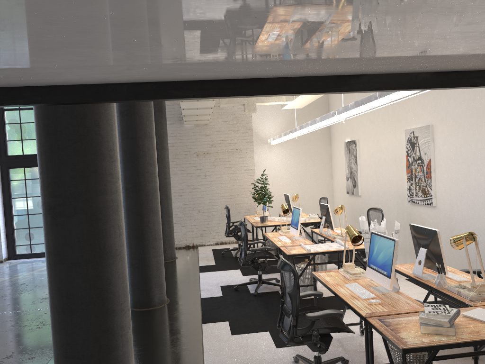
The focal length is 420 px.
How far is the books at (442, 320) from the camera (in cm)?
279.6
